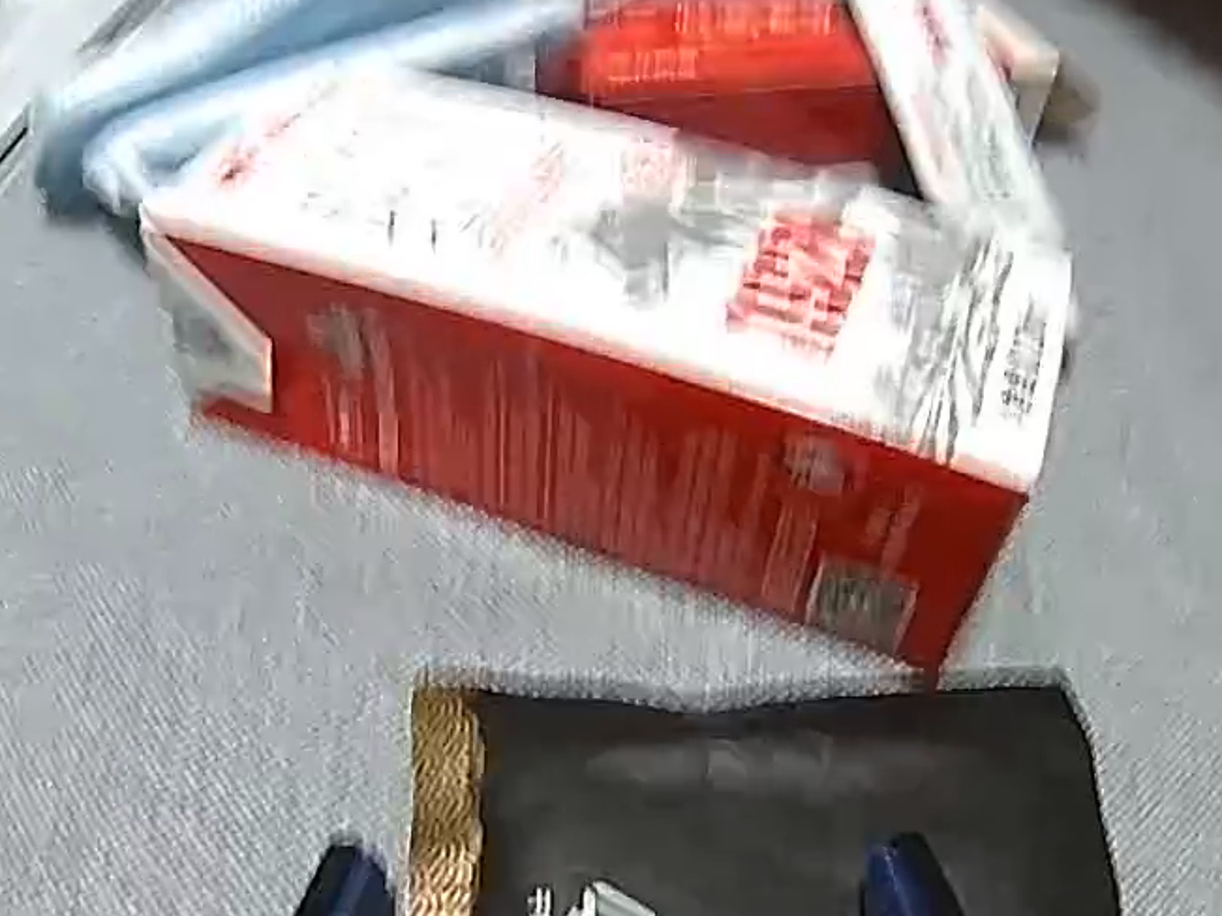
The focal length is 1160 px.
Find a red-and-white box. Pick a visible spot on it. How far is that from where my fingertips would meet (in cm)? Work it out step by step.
Where the fingertips would meet: at (632, 912), depth ≈ 12.9 cm
Red-and-white box: at (764, 381), depth ≈ 12.5 cm
Ahead = object depth - fingertip depth = 12.5 - 12.9 = -0.4 cm
Right of the fingertips ≈ 1.4 cm
Down from the fingertips ≈ -6.0 cm
Distance = sqrt(ahead^2 + right^2 + down^2) = sqrt((-0.4)^2 + 1.4^2 + (-6.0)^2) = 6.2 cm
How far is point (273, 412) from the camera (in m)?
0.159
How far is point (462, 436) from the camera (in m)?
0.147
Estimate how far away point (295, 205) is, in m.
0.141
